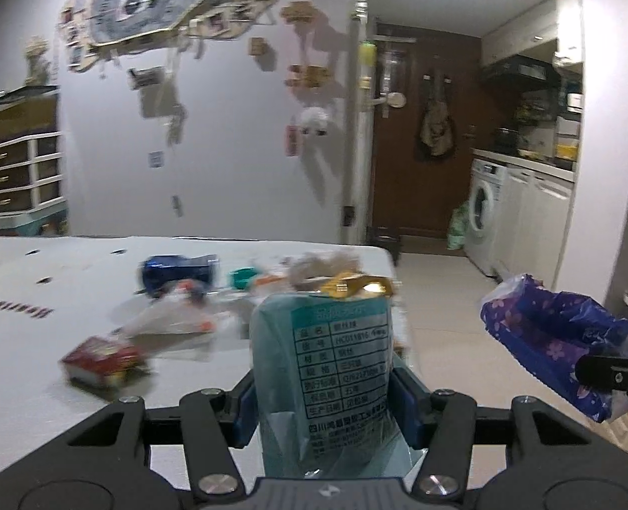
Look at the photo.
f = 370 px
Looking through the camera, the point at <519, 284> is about 0.2 metres away.
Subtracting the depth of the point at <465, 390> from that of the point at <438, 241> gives 1.9 metres.
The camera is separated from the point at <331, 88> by 1.1 metres.
